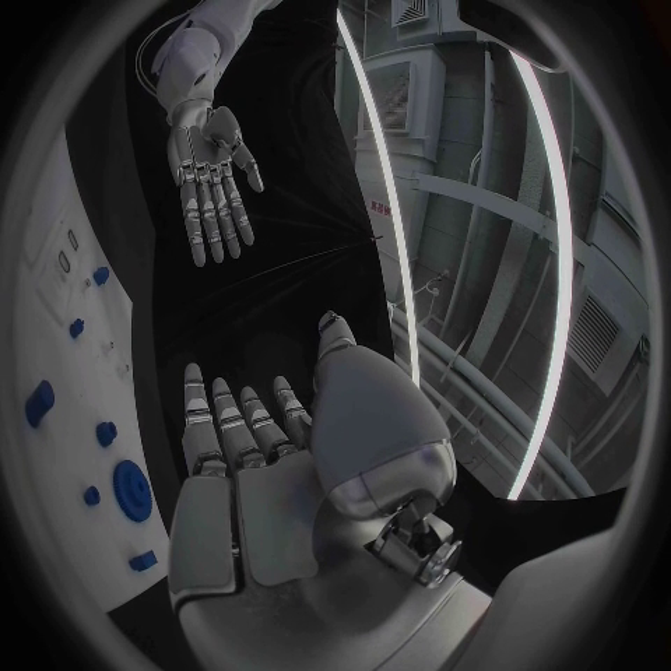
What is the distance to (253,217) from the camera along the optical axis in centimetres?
66.8
